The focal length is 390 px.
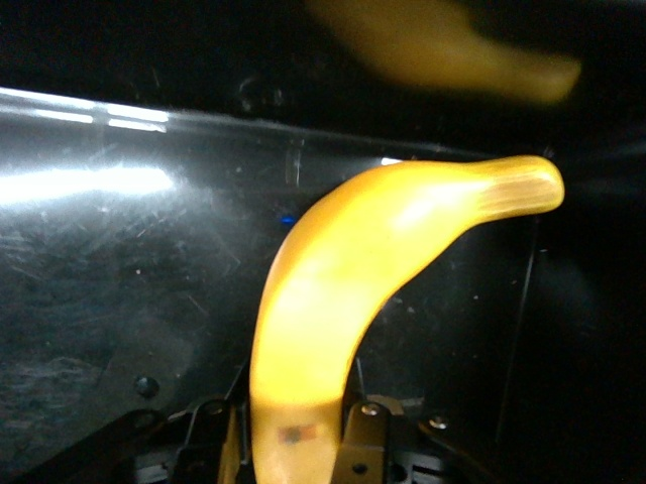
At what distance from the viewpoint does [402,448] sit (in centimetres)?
10.6

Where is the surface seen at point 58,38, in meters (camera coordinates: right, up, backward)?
(-0.070, 0.054, -0.101)

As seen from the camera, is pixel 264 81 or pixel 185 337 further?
pixel 185 337

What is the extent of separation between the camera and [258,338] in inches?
4.74

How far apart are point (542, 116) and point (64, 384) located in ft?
0.652

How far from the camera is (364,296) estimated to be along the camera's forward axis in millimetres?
119

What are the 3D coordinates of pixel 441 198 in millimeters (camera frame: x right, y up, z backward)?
(35, 15, -118)

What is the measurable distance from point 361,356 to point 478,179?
8.3 cm

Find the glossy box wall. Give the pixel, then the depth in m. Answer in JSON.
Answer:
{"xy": [122, 182], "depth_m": 0.146}

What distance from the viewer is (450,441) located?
0.102 meters

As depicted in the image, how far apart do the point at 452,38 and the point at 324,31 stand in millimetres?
28

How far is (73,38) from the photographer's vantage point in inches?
3.93

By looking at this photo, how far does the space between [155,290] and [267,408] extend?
6.6cm

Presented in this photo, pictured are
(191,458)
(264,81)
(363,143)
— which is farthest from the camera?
(363,143)

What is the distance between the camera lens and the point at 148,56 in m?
0.105

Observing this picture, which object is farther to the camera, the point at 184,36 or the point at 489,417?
the point at 489,417

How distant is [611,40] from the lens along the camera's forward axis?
7.9 cm

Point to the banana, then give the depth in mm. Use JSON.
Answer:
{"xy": [343, 273], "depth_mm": 117}

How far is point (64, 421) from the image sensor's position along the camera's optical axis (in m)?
0.156
